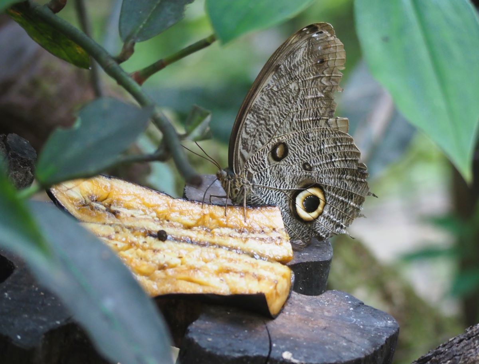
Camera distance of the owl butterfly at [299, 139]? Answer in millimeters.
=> 351 mm
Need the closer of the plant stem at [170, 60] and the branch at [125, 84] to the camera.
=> the branch
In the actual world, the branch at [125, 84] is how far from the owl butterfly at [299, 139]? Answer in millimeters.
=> 114 mm
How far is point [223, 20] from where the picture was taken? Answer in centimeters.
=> 23.2 cm
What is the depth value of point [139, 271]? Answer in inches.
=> 10.9 in
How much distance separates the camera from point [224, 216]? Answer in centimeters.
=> 31.9 cm
